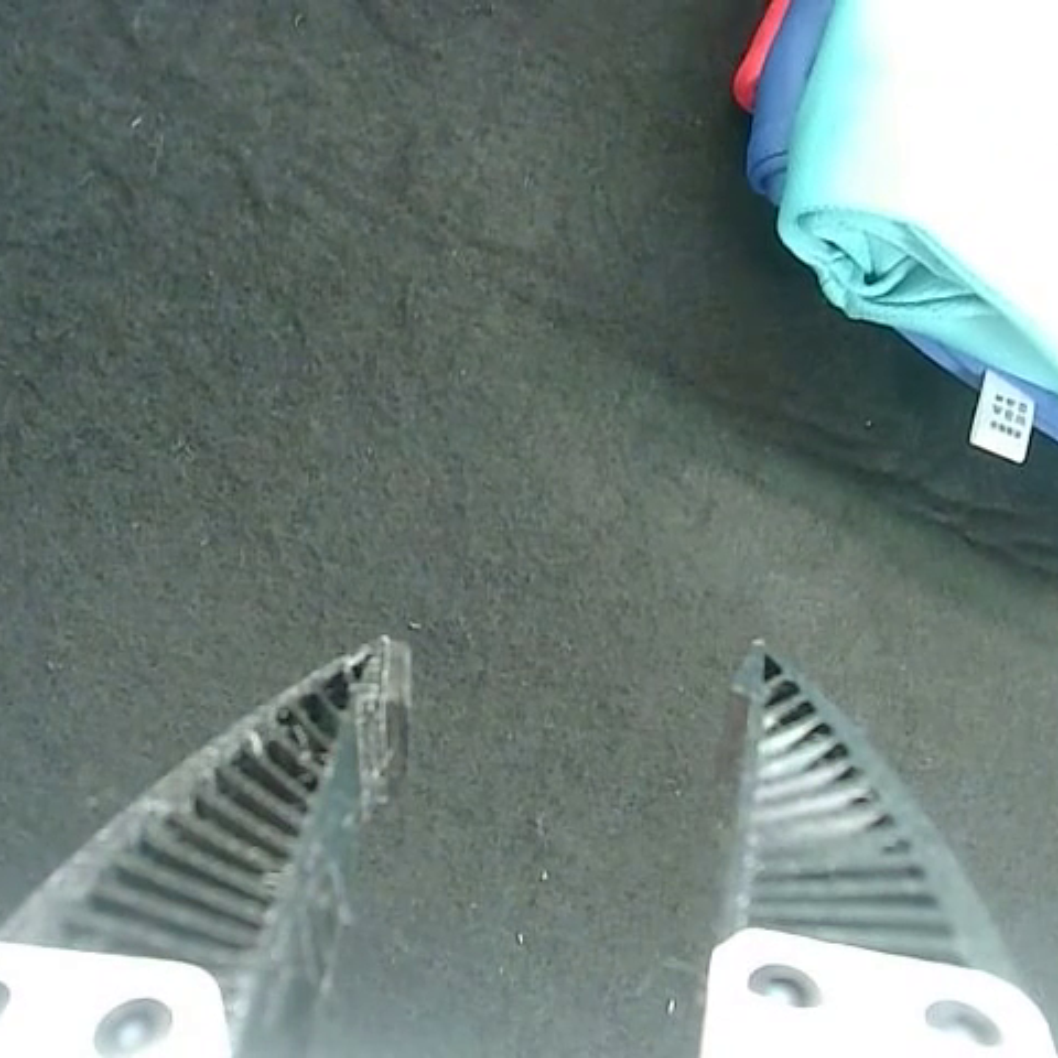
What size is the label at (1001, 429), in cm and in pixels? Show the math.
Actual span ≈ 1.7 cm
Edges: (994, 456), (1013, 388)
Span in pixels = sqrt((1013 - 994)^2 + (456 - 388)^2) = 71 px
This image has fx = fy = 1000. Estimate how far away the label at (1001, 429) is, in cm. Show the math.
Depth = focal length * actual span / span in pixels = 1000 * 1.7 / 71 = 23.9 cm
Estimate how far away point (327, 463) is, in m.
0.230
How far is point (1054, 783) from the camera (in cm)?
25.3
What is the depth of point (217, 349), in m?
0.229
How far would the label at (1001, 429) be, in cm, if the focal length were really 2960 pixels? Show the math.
Depth = focal length * actual span / span in pixels = 2960 * 1.7 / 71 = 70.9 cm
